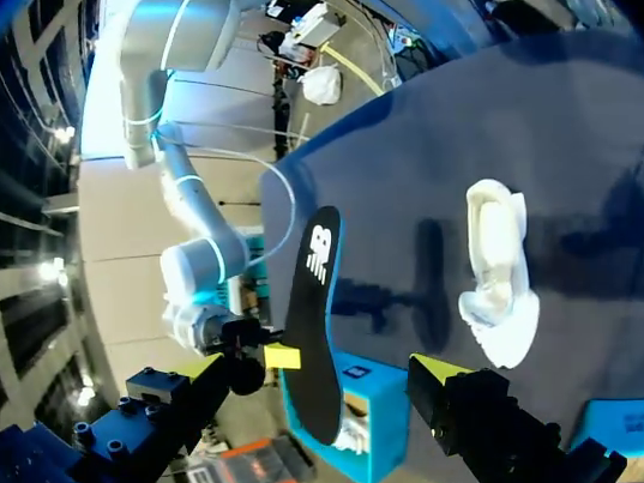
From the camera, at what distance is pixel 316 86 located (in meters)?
1.70

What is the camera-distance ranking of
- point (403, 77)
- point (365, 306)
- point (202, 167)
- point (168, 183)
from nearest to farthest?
point (168, 183) < point (365, 306) < point (403, 77) < point (202, 167)

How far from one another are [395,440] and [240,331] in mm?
461

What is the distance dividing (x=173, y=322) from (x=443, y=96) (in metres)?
0.68

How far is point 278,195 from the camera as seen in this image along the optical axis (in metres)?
0.93

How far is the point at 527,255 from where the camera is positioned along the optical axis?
1.007 ft

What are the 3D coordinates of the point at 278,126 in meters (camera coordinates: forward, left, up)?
(2.400, 0.436, 1.192)

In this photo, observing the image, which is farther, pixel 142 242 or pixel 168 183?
pixel 142 242

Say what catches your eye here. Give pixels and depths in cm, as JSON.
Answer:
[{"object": "white shoe", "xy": [499, 273], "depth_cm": 27.6}, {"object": "hanging insole", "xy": [312, 327], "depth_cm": 23.4}]

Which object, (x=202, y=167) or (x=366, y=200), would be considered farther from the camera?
(x=202, y=167)

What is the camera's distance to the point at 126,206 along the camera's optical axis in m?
1.52

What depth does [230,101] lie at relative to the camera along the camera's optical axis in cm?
209.4

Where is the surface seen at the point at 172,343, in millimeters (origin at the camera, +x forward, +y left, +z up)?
(1886, 1374, -904)

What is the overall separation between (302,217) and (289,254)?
0.15 m

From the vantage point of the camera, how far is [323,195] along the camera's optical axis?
72.1 cm

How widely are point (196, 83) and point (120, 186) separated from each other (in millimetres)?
1198

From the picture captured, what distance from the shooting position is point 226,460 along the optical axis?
192.8 centimetres

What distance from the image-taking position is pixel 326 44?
184.8cm
